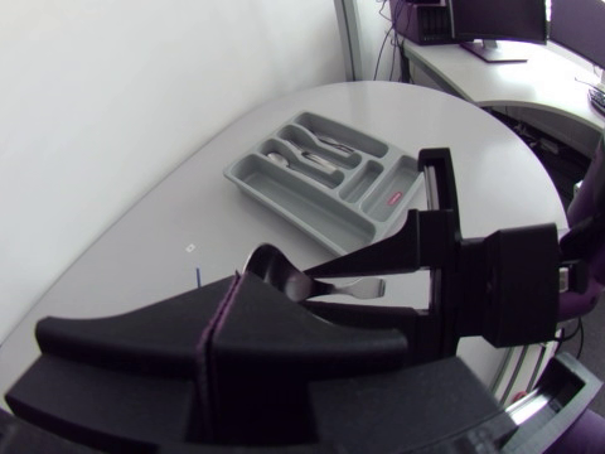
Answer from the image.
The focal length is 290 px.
Q1. Tell me how far into the scene point (357, 394) sits, measured from the camera. Measure in centimeters. Just the number.
A1. 3.9

Q2. In terms of distance from the camera, does point (91, 63) exceed point (437, 130)? Answer yes or no.
A2. No

Q3. Between point (425, 114) and the drawer organizer at (328, 178), how far is it (centimeters)? Just the number.
A3. 38.3

Q4. Along the viewing direction, how far away is the drawer organizer at (328, 178) (centimeters)? Just the number.
A4. 60.3

Q5. What distance separates point (15, 222) from point (260, 33) (centimeters)? Just the number.
A5. 90.7

Q6. closer to camera: point (425, 114) or point (95, 204)?
A6. point (95, 204)

